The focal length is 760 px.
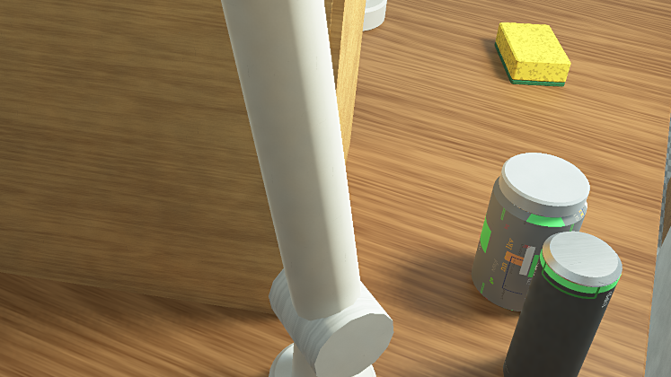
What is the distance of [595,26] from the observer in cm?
112.2

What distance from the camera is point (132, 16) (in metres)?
0.474

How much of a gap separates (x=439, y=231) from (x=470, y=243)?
3.1cm

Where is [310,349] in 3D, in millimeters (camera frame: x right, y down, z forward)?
(-15, 99, 466)

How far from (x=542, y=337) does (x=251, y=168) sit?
0.236 meters

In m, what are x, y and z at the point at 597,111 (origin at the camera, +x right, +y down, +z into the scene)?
(0.320, -0.094, 0.925)

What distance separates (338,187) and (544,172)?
0.864 feet

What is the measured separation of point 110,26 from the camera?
1.576 ft

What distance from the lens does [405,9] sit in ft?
3.664

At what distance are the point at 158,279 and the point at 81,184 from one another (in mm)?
104

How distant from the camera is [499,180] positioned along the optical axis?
607 millimetres

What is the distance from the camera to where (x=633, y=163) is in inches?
33.13

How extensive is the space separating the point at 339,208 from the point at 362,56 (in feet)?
2.001

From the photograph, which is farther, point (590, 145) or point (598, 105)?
point (598, 105)

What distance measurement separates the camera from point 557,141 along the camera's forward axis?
0.865 metres

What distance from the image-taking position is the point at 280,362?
21.33 inches

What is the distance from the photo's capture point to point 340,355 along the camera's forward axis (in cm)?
47.3

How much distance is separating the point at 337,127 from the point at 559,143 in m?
0.547

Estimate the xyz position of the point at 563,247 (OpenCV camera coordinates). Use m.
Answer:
(0.154, 0.040, 0.514)
